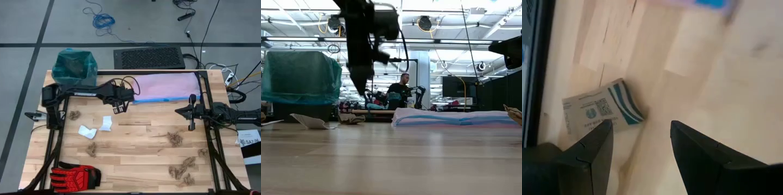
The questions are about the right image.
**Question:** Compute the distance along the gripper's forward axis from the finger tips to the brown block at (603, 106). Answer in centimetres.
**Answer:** 10.1 cm

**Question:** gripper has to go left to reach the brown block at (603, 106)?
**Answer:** yes

